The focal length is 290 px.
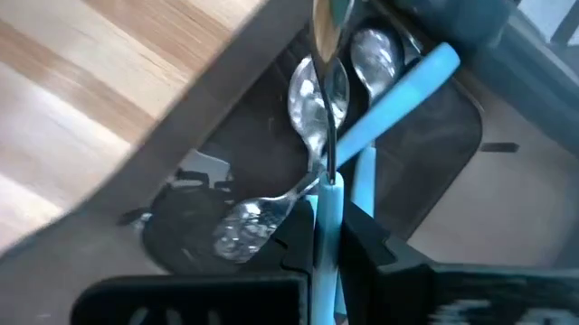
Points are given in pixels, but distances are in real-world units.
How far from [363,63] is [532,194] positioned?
5.07 inches

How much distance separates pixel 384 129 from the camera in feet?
0.49

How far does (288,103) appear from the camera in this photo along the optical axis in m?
0.15

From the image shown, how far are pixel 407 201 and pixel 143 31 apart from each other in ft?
0.54

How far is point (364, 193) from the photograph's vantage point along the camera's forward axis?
156 millimetres

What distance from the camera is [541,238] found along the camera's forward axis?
0.579ft

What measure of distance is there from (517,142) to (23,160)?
0.26m

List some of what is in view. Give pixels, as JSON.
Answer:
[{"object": "light-blue-handled spoon", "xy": [327, 195]}]

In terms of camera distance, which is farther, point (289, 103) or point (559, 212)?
point (559, 212)

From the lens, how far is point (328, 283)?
0.09 metres

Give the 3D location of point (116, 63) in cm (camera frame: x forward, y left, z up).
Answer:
(14.2, 8.7, 4.9)

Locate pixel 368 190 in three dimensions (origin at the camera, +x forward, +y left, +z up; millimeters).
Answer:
(156, -39, -15)

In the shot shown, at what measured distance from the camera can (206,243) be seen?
153mm

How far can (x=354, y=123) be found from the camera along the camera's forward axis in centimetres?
15.5

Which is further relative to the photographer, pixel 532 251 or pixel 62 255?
pixel 532 251

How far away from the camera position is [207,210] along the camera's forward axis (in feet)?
0.50

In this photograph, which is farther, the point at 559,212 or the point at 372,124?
the point at 559,212

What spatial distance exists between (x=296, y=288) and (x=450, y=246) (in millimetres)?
163
